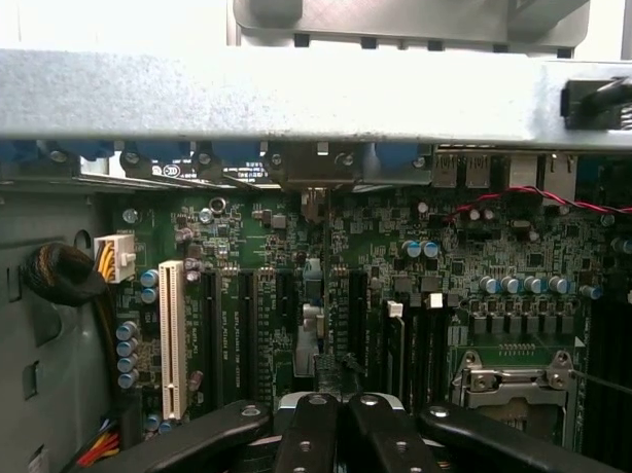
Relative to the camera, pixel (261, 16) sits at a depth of 230 mm.
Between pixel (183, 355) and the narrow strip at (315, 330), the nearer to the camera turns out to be the narrow strip at (315, 330).
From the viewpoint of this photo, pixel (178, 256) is 225 mm away.
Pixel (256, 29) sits 233 mm from the camera.
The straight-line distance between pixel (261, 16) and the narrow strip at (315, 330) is 178 mm.
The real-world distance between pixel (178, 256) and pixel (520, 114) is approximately 191 mm.
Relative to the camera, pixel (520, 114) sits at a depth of 76 mm.
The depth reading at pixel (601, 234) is 232 mm.
